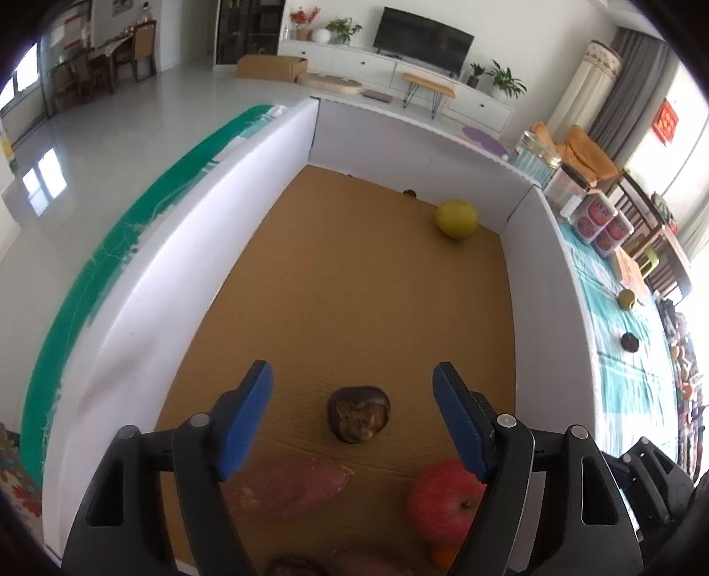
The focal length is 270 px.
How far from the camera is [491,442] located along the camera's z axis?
0.06m

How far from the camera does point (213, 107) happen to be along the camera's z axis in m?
1.57

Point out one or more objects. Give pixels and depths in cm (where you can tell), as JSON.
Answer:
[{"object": "red apple", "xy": [443, 500], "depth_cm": 11.7}, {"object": "dark brown fruit", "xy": [358, 419], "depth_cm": 15.1}, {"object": "green fruit", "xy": [626, 299]}, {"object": "yellow-green fruit", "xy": [456, 219], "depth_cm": 28.2}, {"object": "white-walled box", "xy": [177, 247], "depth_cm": 13.2}, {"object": "teal checked cloth", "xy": [629, 354]}]

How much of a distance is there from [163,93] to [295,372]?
324.0 cm

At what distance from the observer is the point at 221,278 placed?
0.21m

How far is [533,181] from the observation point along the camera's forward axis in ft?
0.89

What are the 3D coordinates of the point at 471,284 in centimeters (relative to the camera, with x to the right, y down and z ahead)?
(13.1, -0.9, 27.8)

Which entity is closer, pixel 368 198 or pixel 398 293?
pixel 398 293

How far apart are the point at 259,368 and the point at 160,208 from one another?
0.26 metres

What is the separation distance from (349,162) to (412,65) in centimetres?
245.1

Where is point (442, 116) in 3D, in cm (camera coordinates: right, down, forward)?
(85.6, -166.6, 208.2)

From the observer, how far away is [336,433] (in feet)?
0.51

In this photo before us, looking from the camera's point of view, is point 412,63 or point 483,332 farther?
point 412,63

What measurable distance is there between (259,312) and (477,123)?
2.82 m

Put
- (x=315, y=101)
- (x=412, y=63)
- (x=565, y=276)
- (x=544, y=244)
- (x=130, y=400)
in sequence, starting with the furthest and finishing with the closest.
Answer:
1. (x=412, y=63)
2. (x=315, y=101)
3. (x=544, y=244)
4. (x=565, y=276)
5. (x=130, y=400)

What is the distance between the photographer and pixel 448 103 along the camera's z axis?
6.576 ft

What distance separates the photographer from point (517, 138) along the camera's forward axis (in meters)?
2.08

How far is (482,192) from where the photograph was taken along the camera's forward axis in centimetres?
30.5
